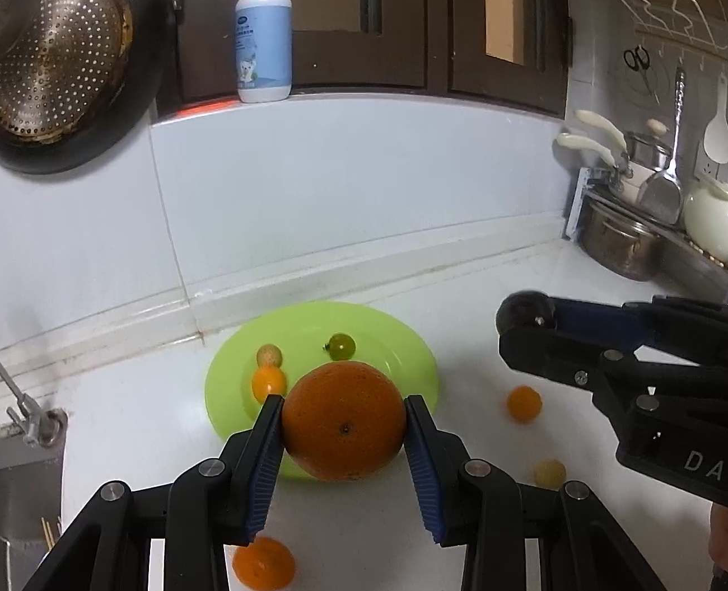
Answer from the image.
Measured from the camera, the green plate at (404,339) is 353 mm away.
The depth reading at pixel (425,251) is 483 mm.
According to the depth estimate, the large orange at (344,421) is 93 mm from the camera.
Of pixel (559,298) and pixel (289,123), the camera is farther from pixel (289,123).
